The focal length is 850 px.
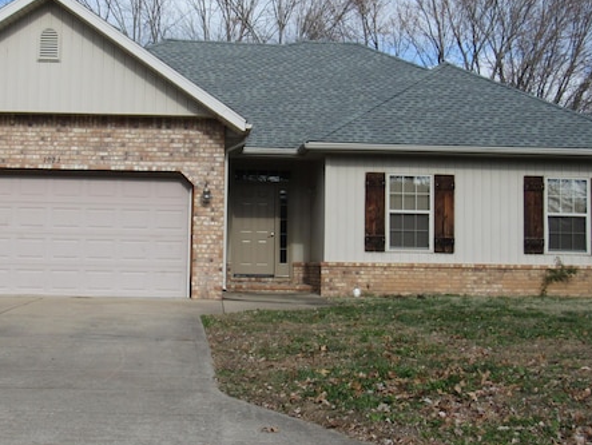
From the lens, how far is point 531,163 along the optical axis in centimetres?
1667

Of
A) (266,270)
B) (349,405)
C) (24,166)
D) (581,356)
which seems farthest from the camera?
(266,270)

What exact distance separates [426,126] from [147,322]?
7632 mm

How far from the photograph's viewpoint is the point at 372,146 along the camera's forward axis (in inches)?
622

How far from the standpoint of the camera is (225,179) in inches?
588

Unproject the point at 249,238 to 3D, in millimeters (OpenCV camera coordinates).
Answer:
(-986, 337, 17832)

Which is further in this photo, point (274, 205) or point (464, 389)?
point (274, 205)

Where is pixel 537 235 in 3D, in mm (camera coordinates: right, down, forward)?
(4653, 250, 16659)

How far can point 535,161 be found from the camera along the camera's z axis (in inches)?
656

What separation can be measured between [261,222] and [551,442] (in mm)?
12178

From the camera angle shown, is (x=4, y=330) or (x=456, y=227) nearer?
(x=4, y=330)

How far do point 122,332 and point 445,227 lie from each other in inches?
306

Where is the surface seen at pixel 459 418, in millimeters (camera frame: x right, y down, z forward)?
(1240, 1496, 6621)

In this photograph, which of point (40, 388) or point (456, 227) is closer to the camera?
point (40, 388)

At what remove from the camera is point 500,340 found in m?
10.1

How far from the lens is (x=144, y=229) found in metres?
15.0

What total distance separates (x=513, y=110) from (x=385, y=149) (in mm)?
3559

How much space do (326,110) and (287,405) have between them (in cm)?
1178

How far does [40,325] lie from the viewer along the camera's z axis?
1098 centimetres

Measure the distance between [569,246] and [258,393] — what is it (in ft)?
36.4

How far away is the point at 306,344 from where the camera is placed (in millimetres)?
9679

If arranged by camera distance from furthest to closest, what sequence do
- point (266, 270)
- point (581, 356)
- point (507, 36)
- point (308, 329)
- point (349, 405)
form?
point (507, 36)
point (266, 270)
point (308, 329)
point (581, 356)
point (349, 405)

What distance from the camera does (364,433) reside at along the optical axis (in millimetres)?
6336
